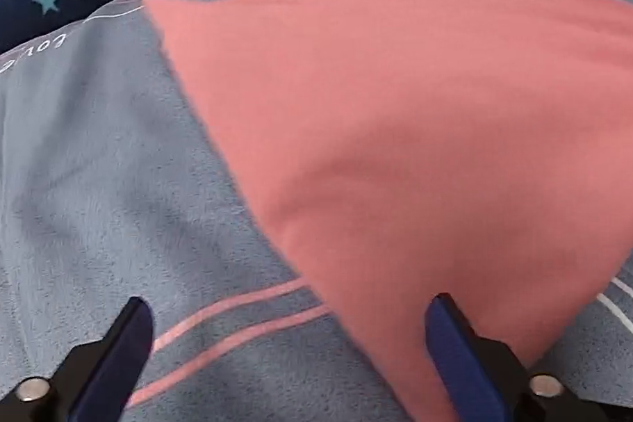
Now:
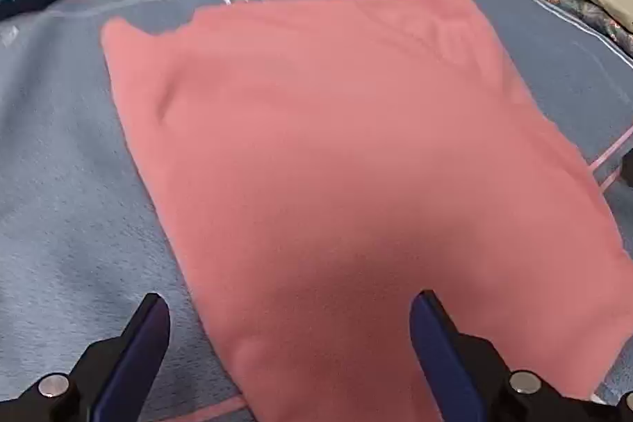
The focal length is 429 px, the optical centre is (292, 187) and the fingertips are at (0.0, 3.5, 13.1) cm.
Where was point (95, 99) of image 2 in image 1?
[146, 76]
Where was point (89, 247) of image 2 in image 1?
[150, 185]
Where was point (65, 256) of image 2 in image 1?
[129, 194]
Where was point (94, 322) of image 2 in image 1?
[157, 238]
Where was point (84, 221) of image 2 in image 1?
[145, 167]
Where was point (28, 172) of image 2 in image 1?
[93, 138]
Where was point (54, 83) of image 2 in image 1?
[108, 68]
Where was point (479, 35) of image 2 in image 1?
out of view
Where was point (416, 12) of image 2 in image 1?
out of view
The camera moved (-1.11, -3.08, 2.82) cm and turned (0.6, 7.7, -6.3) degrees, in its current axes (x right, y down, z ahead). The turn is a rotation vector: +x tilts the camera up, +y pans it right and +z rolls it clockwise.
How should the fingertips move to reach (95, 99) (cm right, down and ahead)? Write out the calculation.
Match in image 1: (146, 76)
Lens distortion: large, but it has little effect on this depth
Without the rotation = (146, 76) rotated by (-0.6, -7.7, 6.3) degrees = (93, 55)
Disparity in y = 55 - 99 = -44 px
Pixels from centre = 55 - 187 = -132 px
Depth = (focal length · move down - pixels from centre · move ahead) / disparity = (429 · (-3.08) - (-132) · 2.82) / (-44) = (-1321.32 - (-372.24)) / (-44) = -949.08 / (-44) = 21.6 cm
Right of the camera ≈ -11.0 cm
Down from the camera ≈ -4.9 cm
From the fingertips = (right, down, depth) - fingertips = (-11.0, -4.9, 21.6) - (0.0, 3.5, 13.1) = (-11.0, -8.4, 8.5) cm
If I closed now, would that point be between the fingertips? no
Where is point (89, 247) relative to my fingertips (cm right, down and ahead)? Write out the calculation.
Match in image 1: (150, 185)
Lens distortion: too large to triangulate
Estimated depth ≈ 15.1 cm
Right of the camera ≈ -7.8 cm
Down from the camera ≈ 2.3 cm
From the fingertips = (right, down, depth) - fingertips = (-7.8, 2.3, 15.1) - (0.0, 3.5, 13.1) = (-7.8, -1.2, 2.0) cm
If I closed now, would that point be between the fingertips? no
